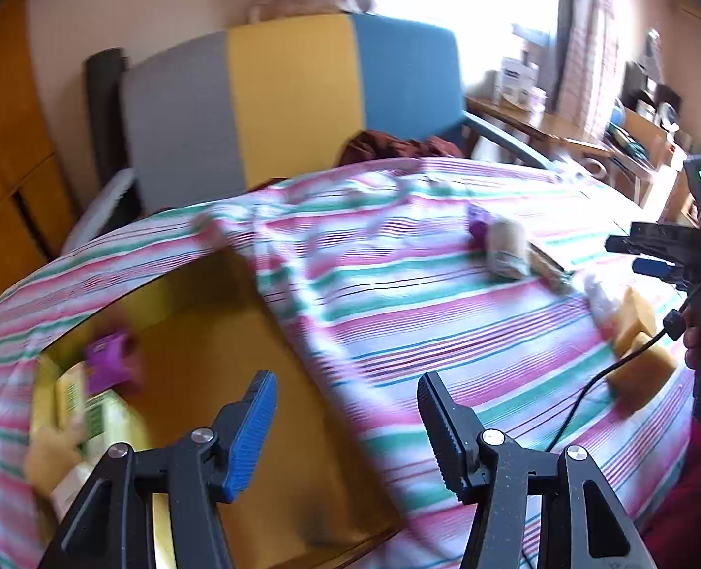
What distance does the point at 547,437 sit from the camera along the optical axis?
0.609ft

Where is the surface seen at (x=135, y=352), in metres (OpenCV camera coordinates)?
(-0.226, 0.069, 0.252)

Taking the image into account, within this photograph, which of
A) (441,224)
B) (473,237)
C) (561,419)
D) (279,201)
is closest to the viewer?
(561,419)

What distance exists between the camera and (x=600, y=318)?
0.262 meters

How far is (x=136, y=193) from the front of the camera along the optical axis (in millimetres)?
786

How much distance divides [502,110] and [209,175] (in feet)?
3.627

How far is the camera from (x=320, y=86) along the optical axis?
0.754 m

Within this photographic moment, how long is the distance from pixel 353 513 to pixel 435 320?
185 millimetres

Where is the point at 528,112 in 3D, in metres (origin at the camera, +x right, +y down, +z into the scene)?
(0.761, -0.745, 0.977)

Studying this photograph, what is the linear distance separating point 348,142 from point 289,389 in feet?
1.979

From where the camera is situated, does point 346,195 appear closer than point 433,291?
No

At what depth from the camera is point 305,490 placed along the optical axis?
0.567ft

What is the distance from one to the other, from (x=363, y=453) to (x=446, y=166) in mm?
459

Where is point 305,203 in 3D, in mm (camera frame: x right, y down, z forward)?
(-61, -112, 404)

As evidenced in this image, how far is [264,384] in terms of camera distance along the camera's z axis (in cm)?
10.2

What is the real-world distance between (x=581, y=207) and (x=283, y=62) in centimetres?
85.3

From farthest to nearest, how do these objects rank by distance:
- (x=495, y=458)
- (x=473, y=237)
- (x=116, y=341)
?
(x=473, y=237), (x=116, y=341), (x=495, y=458)

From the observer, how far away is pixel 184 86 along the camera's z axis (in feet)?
2.158

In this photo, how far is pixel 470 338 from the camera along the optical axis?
0.861 ft

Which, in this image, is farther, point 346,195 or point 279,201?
point 279,201

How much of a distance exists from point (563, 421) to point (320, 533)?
0.215 meters

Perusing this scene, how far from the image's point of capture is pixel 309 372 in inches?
9.28
